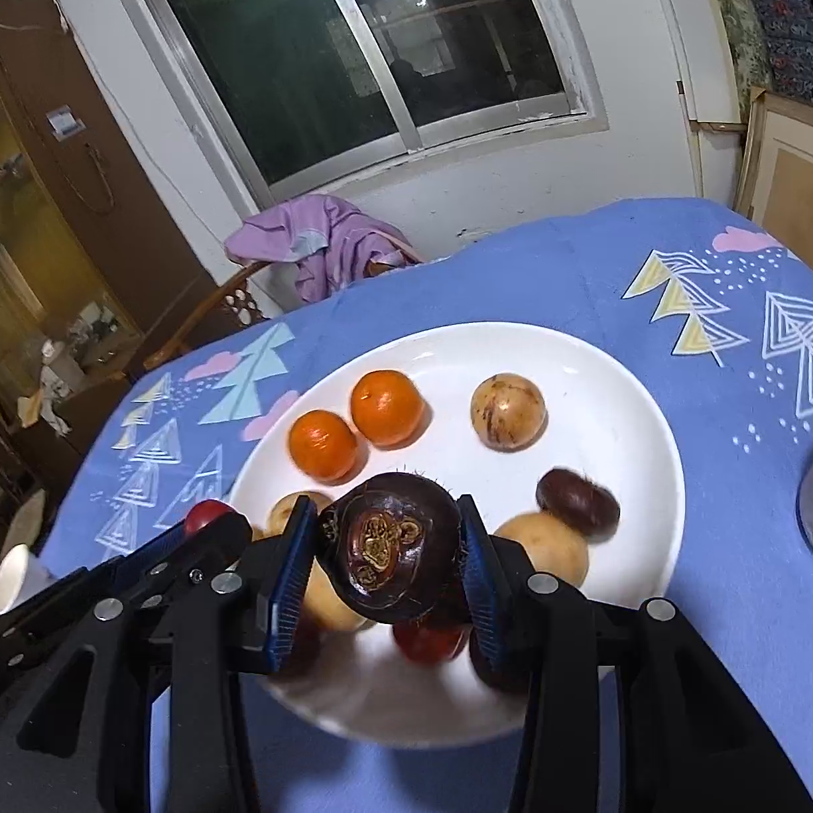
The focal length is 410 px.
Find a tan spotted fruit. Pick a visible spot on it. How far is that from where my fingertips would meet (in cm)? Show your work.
Where the fingertips would meet: pixel (390, 515), depth ≈ 12.9 cm
Tan spotted fruit: pixel (509, 411), depth ≈ 21.3 cm
Ahead = object depth - fingertip depth = 21.3 - 12.9 = 8.4 cm
Right of the fingertips ≈ 6.5 cm
Down from the fingertips ≈ -3.2 cm
Straight-line distance = √(ahead² + right² + down²) = √(8.4² + 6.5² + (-3.2)²) = 11.1 cm
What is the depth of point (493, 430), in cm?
21.8
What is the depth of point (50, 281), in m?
1.179
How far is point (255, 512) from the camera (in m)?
0.248
